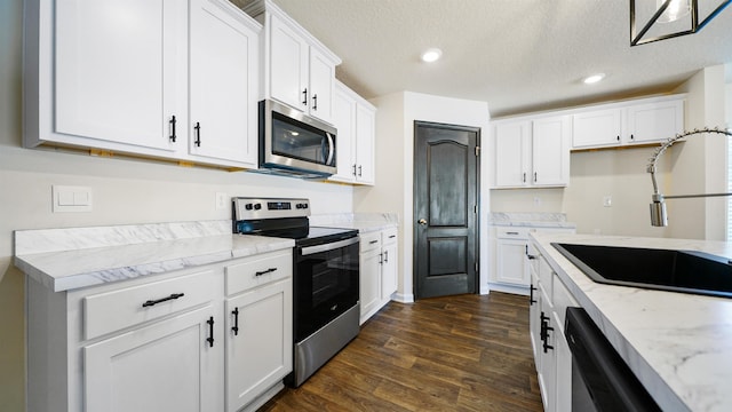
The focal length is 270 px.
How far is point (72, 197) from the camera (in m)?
1.20
